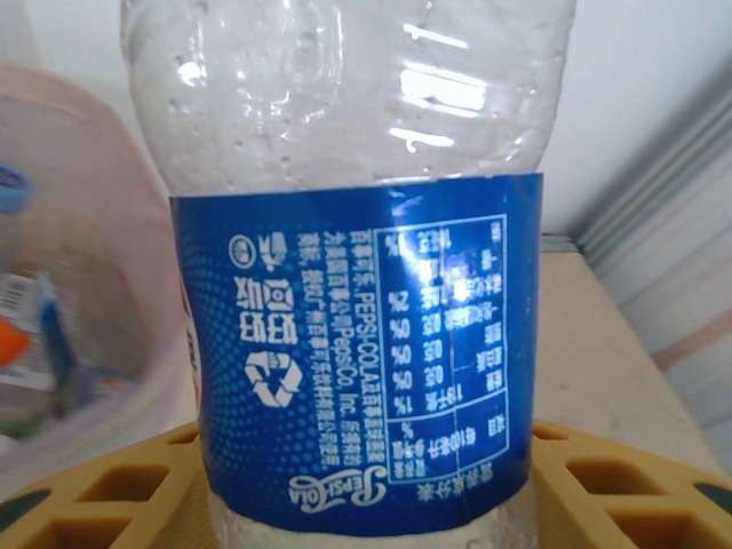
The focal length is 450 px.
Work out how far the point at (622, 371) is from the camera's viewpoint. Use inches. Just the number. 27.7
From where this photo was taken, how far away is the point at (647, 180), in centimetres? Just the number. 79.7
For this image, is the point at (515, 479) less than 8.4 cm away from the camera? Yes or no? yes
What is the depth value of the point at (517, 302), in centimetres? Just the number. 6.1
